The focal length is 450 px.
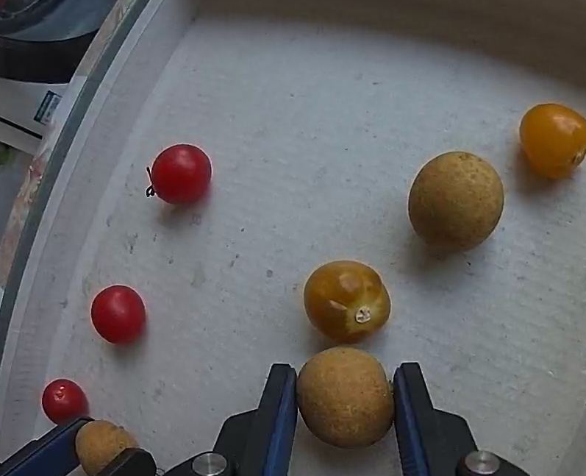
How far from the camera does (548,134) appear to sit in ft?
0.355

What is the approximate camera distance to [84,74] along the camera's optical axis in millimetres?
228

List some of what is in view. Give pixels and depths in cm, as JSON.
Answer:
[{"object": "white tray", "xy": [323, 72], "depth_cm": 15.8}]

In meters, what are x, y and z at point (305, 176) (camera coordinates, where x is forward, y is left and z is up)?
(0.151, -0.004, 0.021)

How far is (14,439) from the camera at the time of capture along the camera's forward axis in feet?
0.578

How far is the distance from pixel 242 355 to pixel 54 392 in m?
0.086

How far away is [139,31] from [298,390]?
0.516 feet

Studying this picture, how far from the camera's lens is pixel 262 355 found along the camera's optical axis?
0.143 m

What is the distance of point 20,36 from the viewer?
0.626 m

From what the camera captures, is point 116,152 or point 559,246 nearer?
point 559,246

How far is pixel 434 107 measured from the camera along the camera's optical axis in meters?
0.138

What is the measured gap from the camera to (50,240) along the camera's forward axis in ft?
0.570

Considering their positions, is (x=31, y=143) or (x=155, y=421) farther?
(x=31, y=143)

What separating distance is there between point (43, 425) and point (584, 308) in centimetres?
23.3

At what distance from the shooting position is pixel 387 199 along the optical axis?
0.453ft

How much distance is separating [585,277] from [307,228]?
88mm

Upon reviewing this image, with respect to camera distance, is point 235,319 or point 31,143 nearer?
point 235,319

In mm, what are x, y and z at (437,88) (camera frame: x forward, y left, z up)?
(139, -47, 50)
